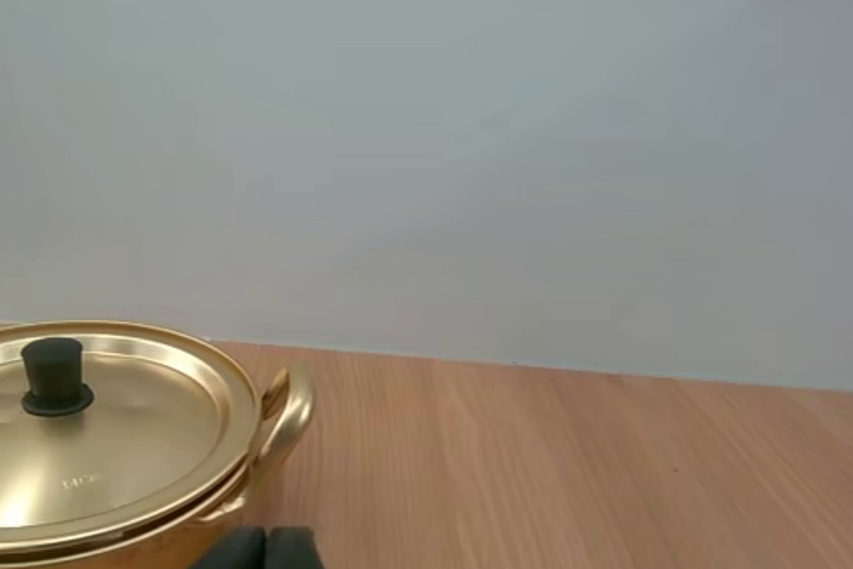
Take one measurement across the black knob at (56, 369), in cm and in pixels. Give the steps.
Physical size ≈ 3.2 cm
Edge pixels: (56, 337), (58, 416)
Apparent size = √((58 - 56)² + (416 - 337)²) = 79 px
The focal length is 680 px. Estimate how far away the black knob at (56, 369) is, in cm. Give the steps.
Depth = focal length × physical size / apparent size = 680 × 3.2 / 79 = 27.5 cm
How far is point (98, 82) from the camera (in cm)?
41.5
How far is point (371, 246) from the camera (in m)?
0.466
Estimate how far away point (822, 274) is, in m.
0.468
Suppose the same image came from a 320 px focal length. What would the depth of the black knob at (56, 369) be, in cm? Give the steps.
Depth = focal length × physical size / apparent size = 320 × 3.2 / 79 = 13.0 cm
